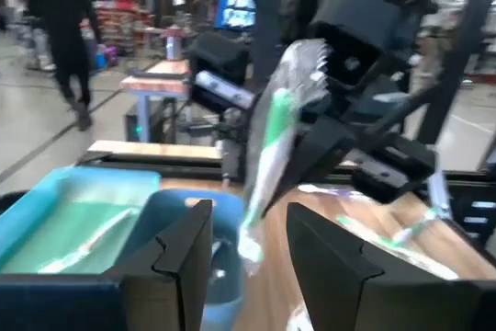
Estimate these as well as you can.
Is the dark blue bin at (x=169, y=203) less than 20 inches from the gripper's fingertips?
Yes.
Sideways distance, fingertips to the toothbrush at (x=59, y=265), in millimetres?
229 millimetres to the left, more or less.
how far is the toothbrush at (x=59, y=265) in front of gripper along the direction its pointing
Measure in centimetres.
22.7 centimetres.
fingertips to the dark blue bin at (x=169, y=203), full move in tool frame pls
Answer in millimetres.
The gripper should go 94 millimetres to the left, 152 millimetres down and 315 millimetres forward.
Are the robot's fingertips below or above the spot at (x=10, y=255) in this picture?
In the picture, the robot's fingertips are above the spot at (x=10, y=255).
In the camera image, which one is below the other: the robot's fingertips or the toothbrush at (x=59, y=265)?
The toothbrush at (x=59, y=265) appears below the robot's fingertips in the camera image.
